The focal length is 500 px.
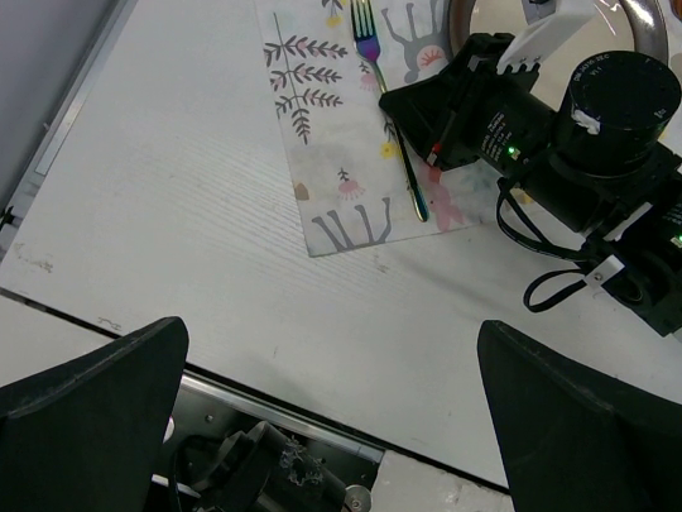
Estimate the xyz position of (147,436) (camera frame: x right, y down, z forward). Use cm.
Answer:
(-4.7, 4.4, 12.0)

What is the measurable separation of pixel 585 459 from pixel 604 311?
17.48 inches

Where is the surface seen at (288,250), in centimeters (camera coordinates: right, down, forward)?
(-4.5, -0.4, 42.9)

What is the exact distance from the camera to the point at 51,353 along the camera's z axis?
38.9cm

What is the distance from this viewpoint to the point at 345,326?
431 mm

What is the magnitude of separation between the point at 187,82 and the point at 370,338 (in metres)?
0.271

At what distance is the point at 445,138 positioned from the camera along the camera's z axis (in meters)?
0.372

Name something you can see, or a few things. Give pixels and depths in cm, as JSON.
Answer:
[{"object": "dinner table", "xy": [181, 214], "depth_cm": 41.8}]

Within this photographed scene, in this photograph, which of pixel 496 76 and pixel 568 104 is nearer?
pixel 568 104

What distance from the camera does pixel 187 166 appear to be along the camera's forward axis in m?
0.422

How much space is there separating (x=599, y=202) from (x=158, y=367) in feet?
0.929

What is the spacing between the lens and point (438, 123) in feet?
1.232

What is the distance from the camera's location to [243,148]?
16.92 inches

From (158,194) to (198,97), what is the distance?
0.295ft

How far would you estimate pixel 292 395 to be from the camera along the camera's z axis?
0.420 meters

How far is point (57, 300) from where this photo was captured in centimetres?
39.7

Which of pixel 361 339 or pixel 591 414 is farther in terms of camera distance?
pixel 361 339

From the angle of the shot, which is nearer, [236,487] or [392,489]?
[236,487]
